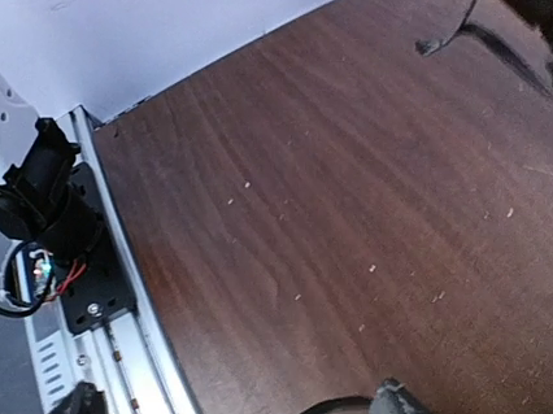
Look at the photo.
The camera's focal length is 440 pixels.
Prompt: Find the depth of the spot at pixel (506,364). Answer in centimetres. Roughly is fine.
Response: around 27 centimetres

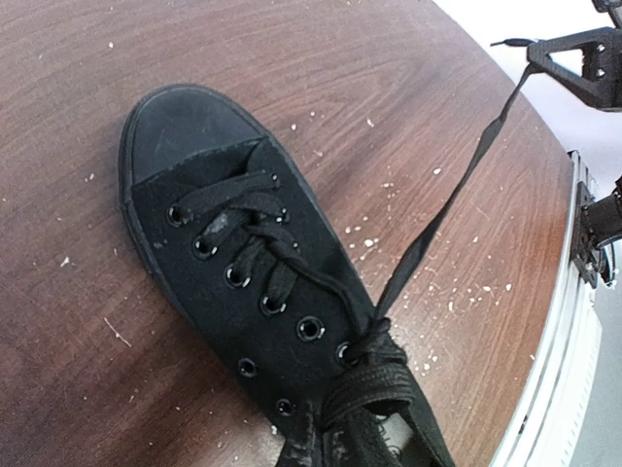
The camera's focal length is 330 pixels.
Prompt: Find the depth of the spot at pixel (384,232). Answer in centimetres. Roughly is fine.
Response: around 21 centimetres

